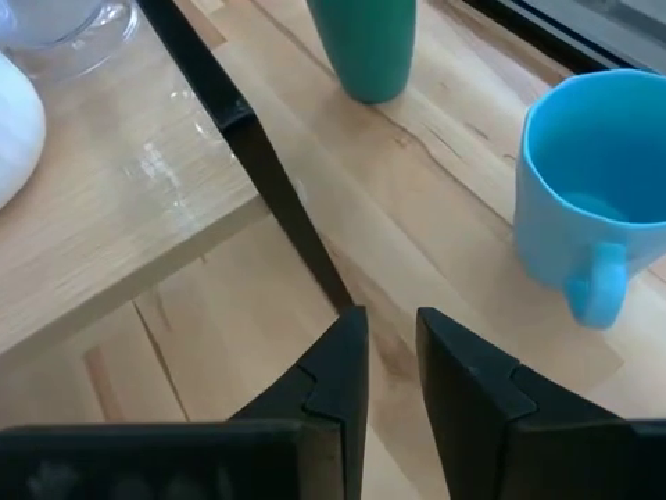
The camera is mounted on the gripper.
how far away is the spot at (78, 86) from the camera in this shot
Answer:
~20.1 centimeters.
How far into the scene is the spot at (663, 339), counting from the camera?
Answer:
~23.5 centimeters.
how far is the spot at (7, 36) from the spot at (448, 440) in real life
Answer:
~19.9 centimeters.
